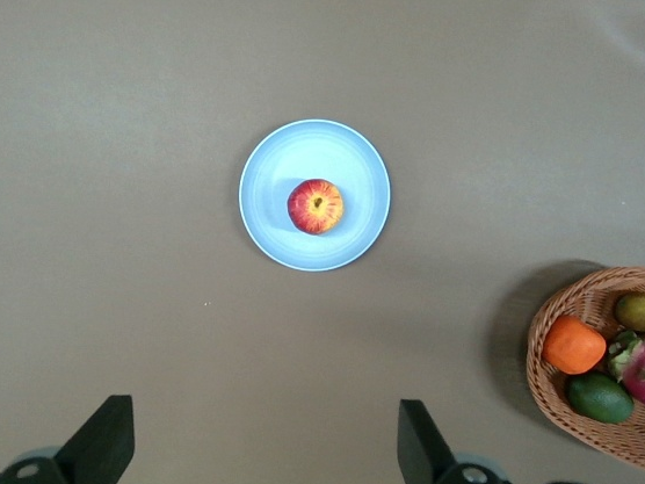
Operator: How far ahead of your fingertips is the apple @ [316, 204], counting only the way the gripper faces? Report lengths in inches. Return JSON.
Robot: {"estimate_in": 15.7}
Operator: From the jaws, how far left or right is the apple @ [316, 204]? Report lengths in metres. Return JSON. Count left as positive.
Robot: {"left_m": -0.036}
